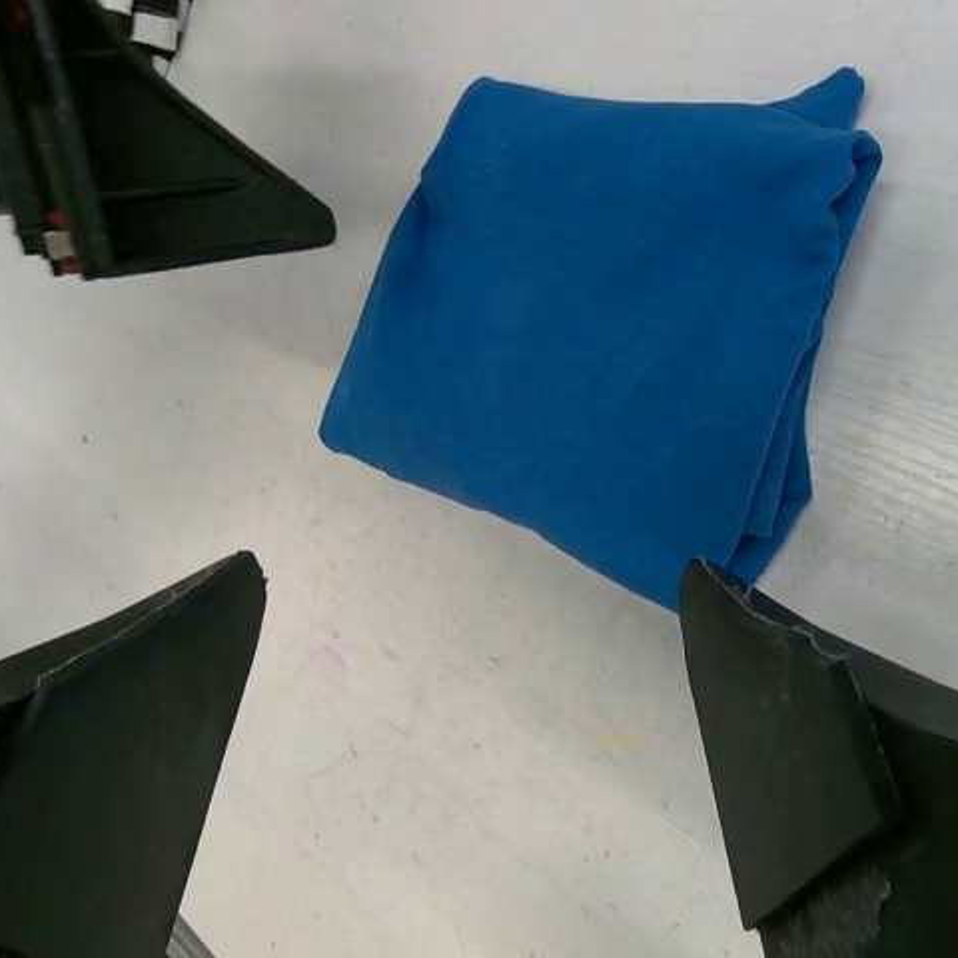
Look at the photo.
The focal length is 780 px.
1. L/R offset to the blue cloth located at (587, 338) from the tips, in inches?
Right by 1.5 inches.
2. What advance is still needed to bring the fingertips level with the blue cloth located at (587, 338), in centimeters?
15.2 centimeters.
